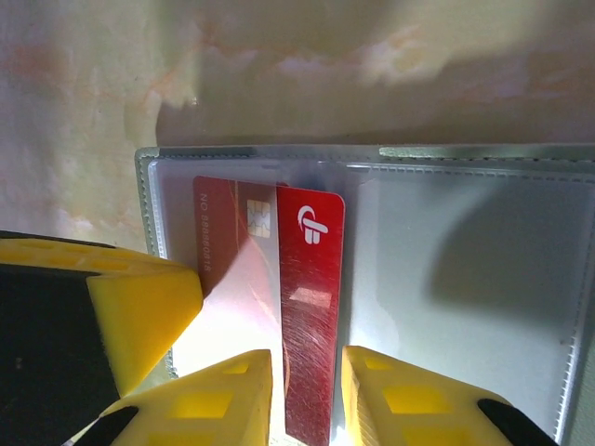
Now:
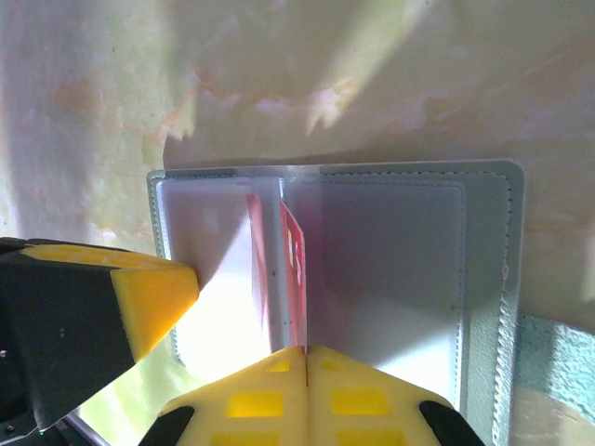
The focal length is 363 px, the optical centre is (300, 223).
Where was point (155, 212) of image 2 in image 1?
[146, 199]
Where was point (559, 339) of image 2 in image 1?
out of view
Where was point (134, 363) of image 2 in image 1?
[119, 397]
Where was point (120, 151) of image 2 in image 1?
[96, 124]
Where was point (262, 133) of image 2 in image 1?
[286, 101]
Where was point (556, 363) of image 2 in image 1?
out of view
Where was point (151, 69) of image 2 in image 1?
[135, 19]
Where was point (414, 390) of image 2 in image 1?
on the gripper
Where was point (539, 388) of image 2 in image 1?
out of view
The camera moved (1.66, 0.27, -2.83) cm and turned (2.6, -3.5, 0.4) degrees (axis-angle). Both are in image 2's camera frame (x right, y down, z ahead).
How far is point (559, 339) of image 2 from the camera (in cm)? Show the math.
Same point in image 1: out of view, so can't triangulate
Estimated depth ≈ 9.2 cm
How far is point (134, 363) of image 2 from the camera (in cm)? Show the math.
Same point in image 1: (119, 397)
Lens distortion: small
Without the rotation = (119, 397) rotated by (-2.6, 3.5, -0.4) degrees = (143, 414)
Parallax in y = 414 - 363 = 51 px
Pixels from centre = 414 - 223 = 191 px
Depth = (focal length × move down - pixels from centre × move ahead) / parallax = (363 × 0.27 - 191 × (-2.83)) / 51 = (98.01 - (-540.53)) / 51 = 638.54 / 51 = 12.5 cm
